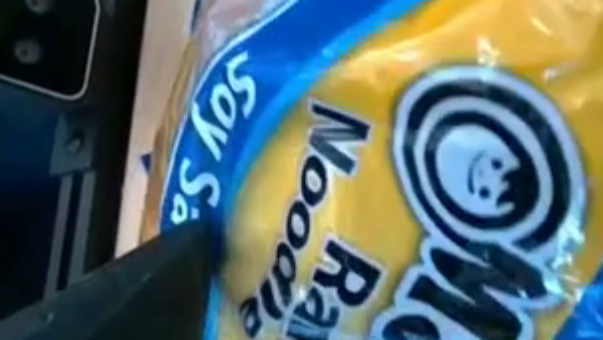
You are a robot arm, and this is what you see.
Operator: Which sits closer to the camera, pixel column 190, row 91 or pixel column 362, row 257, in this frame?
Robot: Pixel column 362, row 257, I think.
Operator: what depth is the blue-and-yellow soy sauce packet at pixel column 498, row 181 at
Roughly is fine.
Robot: Estimated at 7 cm.
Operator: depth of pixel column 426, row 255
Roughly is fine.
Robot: Pixel column 426, row 255 sits about 8 cm away.
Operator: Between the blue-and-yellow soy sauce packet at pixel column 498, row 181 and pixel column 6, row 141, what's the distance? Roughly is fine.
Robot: About 69 cm.
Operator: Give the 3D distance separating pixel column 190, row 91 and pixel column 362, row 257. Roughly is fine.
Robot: It's about 4 cm.
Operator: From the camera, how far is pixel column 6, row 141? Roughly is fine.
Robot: Pixel column 6, row 141 sits about 68 cm away.
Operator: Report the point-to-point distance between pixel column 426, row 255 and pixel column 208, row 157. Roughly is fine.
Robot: Estimated: 4 cm.
